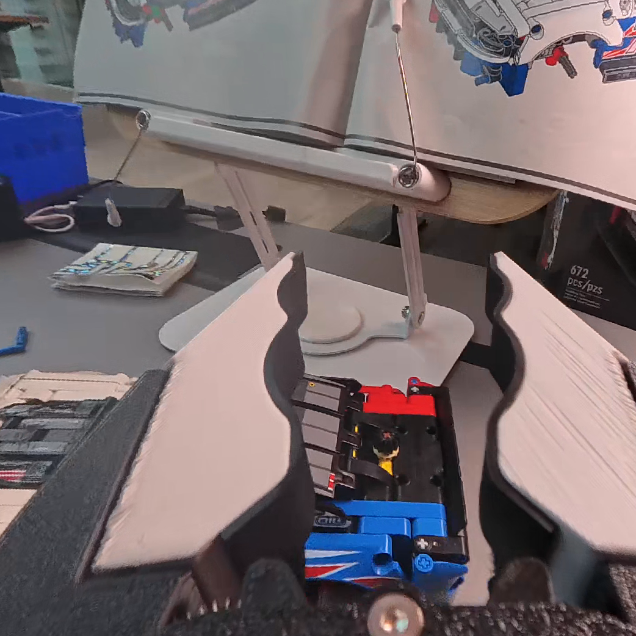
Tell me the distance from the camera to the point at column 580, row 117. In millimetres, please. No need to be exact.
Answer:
210 millimeters
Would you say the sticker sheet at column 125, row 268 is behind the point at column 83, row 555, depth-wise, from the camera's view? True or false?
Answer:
True
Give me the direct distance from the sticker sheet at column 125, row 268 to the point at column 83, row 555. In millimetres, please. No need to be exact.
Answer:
460 millimeters
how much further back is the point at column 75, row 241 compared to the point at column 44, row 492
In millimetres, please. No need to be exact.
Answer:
501 millimeters
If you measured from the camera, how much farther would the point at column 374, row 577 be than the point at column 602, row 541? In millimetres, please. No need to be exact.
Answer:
141 millimeters
